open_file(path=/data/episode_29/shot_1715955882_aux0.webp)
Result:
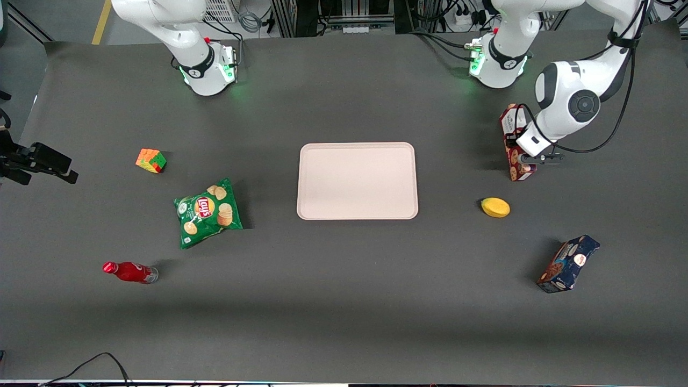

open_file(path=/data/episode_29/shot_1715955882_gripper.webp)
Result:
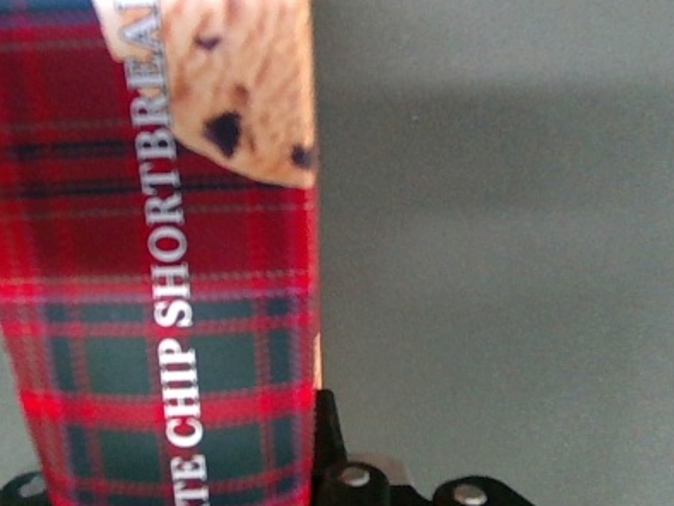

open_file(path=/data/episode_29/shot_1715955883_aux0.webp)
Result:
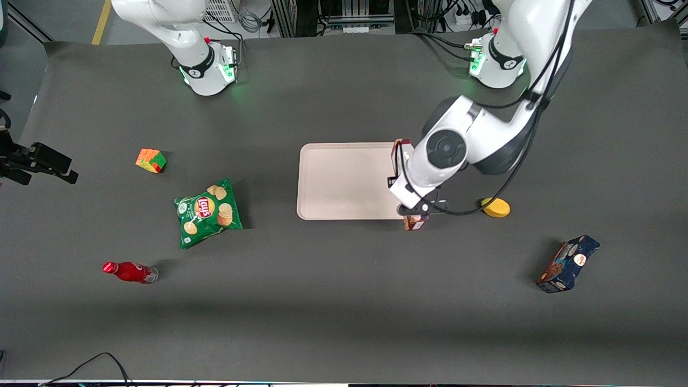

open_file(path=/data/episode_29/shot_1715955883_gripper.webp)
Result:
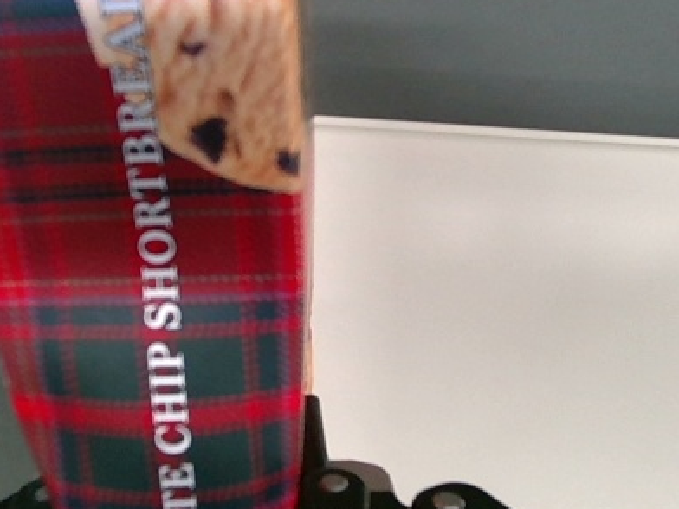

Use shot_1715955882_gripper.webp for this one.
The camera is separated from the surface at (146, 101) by 7.0cm.
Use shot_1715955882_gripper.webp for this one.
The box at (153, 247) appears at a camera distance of 7.6cm.
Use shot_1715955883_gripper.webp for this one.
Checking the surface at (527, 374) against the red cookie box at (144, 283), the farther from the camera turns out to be the surface at (527, 374).
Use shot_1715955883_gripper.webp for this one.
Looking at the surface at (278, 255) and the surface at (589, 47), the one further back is the surface at (589, 47).
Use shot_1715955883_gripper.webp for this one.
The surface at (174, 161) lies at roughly 6.6cm from the camera.
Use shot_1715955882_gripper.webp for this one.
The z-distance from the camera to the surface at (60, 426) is 8.4cm.
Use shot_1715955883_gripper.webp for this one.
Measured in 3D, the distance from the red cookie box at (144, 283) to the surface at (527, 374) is 28.4cm.
